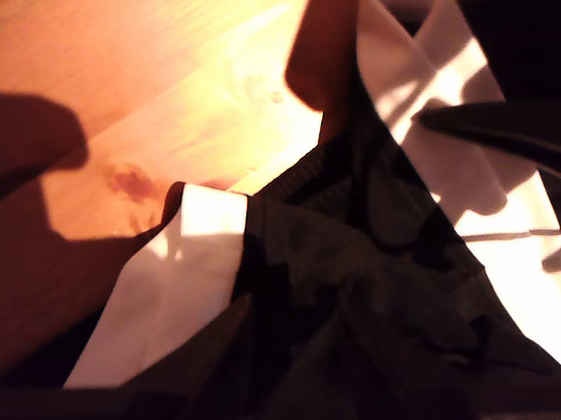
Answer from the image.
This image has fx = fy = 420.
### Can you see whether the spot at pixel (317, 47) or the spot at pixel (147, 410) is farther from the camera?
the spot at pixel (317, 47)

### Can you tell me whether the spot at pixel (71, 341) or the spot at pixel (114, 367) is closer to the camera?
the spot at pixel (114, 367)

### Between the spot at pixel (71, 341) and the spot at pixel (205, 308), what's the distance? Round it.
7 centimetres

### is the spot at pixel (434, 158) further away than 8 centimetres from cam
yes

